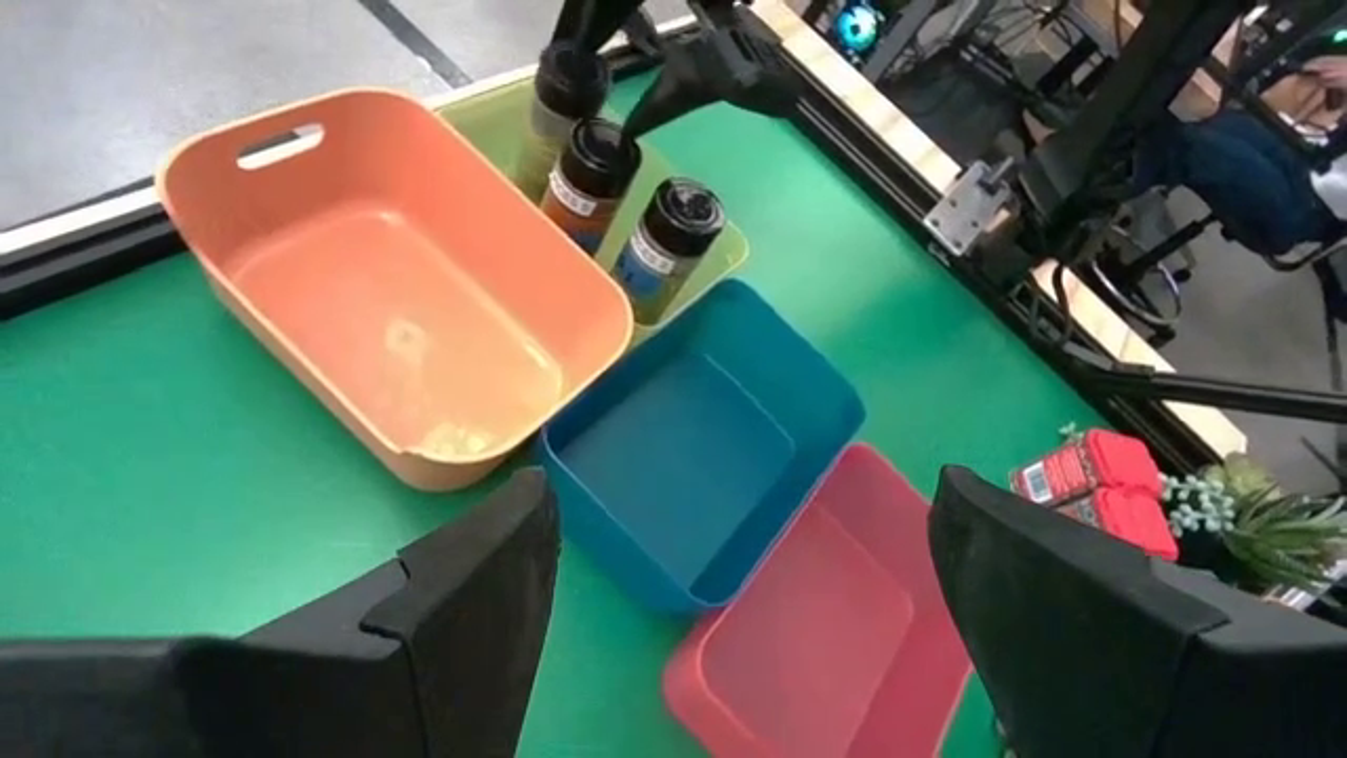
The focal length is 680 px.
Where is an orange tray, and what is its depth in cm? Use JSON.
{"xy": [390, 266], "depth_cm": 41.1}
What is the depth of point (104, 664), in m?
0.035
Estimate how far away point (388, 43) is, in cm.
171.1
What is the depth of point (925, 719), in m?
0.357
